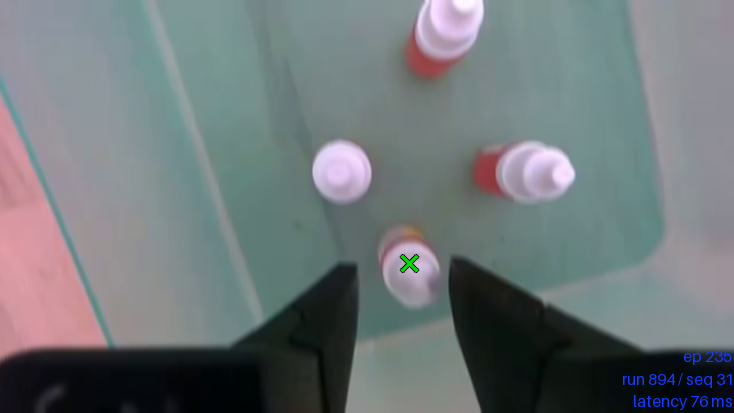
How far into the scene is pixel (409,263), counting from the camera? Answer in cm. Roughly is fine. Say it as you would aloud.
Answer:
eleven centimetres
